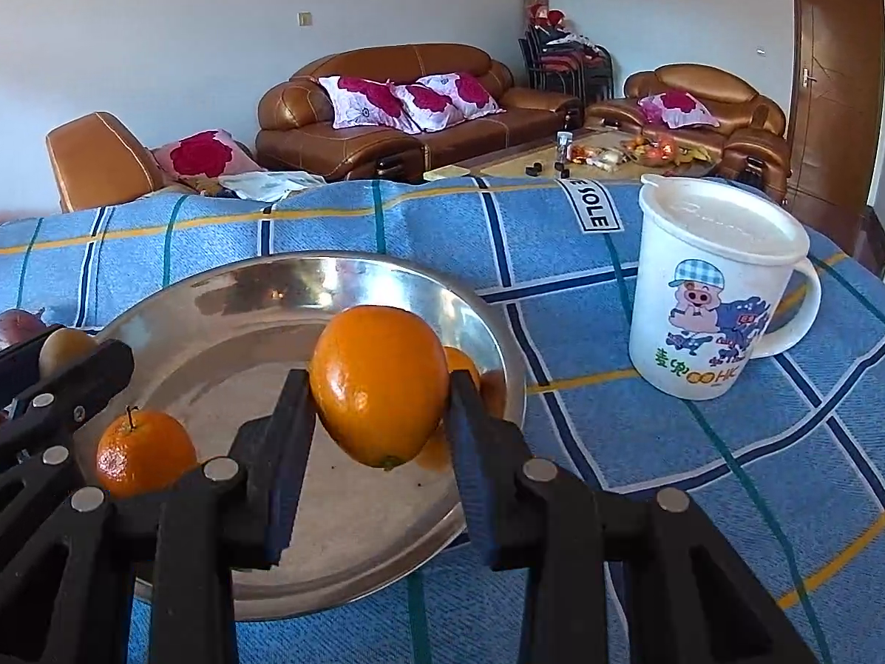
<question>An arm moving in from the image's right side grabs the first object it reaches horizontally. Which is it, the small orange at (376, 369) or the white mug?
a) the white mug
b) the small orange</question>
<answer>a</answer>
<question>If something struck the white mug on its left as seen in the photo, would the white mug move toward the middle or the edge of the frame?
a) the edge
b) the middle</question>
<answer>a</answer>
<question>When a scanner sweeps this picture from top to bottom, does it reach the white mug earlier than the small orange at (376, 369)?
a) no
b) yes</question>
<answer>b</answer>
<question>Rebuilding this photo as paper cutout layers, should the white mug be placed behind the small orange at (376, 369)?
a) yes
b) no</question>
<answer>a</answer>
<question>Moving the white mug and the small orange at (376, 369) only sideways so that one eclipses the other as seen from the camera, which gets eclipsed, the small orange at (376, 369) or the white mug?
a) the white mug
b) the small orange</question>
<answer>a</answer>
